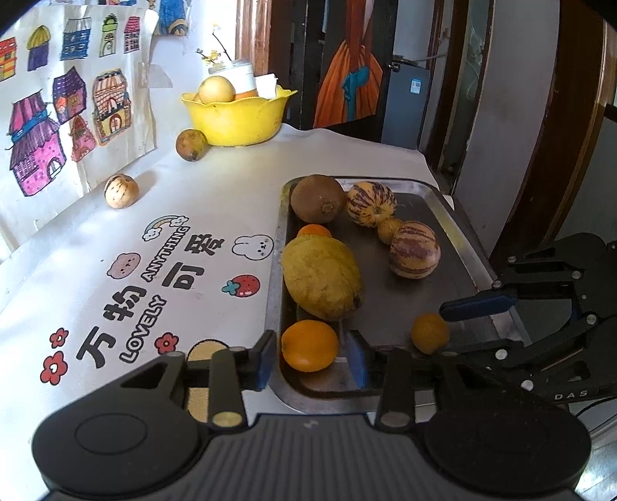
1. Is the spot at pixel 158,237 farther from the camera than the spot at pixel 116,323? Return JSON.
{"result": true}
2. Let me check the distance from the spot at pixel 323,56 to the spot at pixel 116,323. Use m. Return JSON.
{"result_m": 0.913}
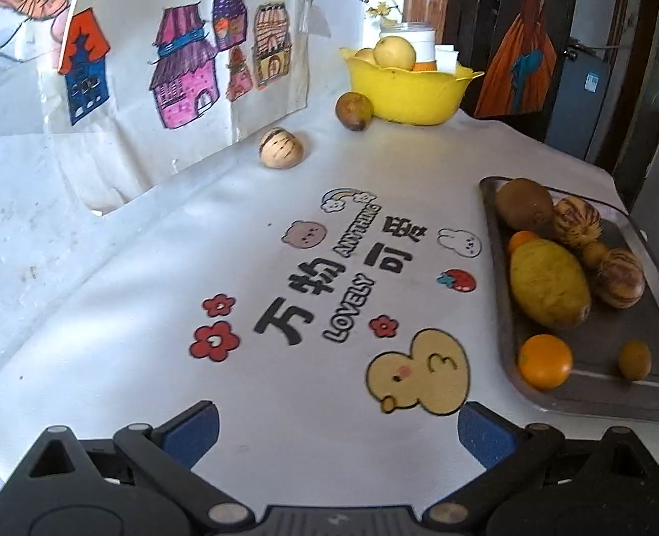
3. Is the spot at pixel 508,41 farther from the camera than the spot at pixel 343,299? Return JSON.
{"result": true}
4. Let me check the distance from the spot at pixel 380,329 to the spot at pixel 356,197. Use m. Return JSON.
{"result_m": 0.164}
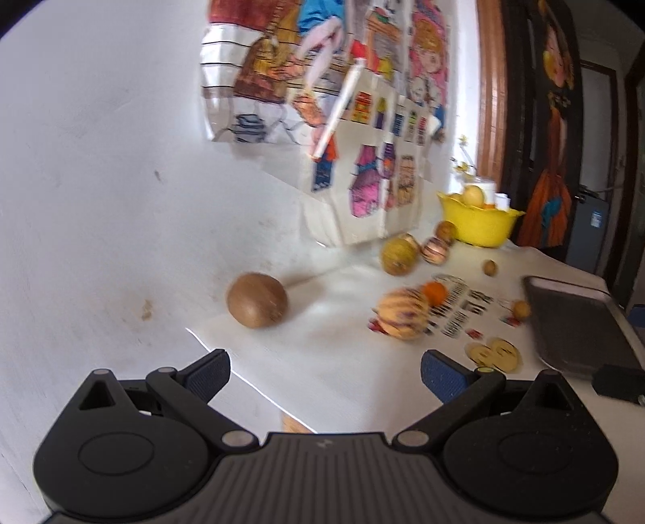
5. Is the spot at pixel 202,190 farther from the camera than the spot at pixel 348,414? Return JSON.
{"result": true}
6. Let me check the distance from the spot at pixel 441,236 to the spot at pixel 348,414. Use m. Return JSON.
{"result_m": 0.503}
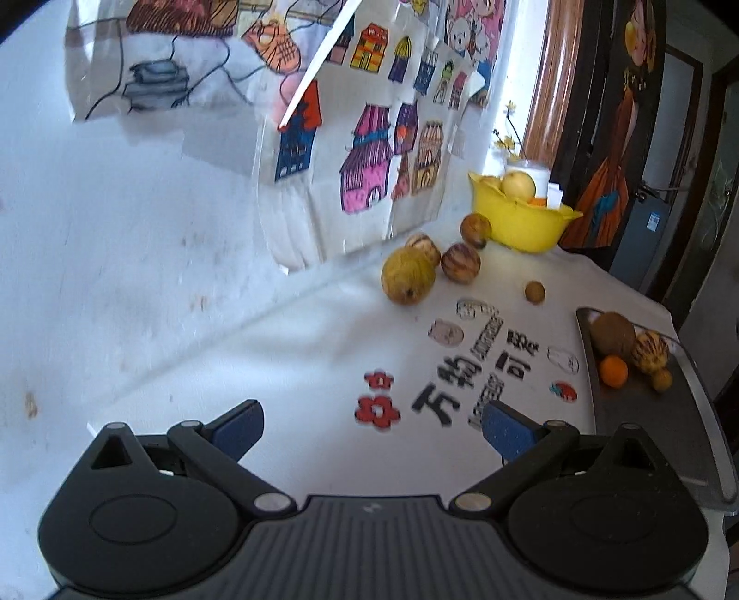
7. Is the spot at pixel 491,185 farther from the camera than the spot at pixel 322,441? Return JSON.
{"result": true}
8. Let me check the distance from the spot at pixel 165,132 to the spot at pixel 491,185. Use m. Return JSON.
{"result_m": 0.480}
